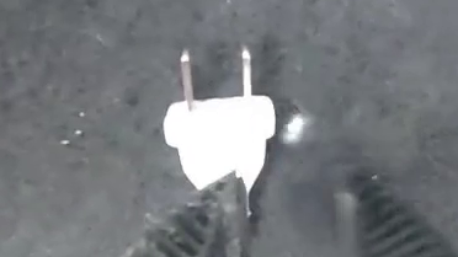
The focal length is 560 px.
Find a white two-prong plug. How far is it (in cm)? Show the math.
Location: (219, 135)
Edges: (164, 119), (275, 119)
Size in pixels = 275 - 164 = 111 px
Physical size: about 2.5 cm
Depth = focal length * physical size / size in pixels = 560 * 2.5 / 111 = 12.6 cm
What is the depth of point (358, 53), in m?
0.126
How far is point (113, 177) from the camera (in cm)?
13.3
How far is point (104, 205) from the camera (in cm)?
13.6
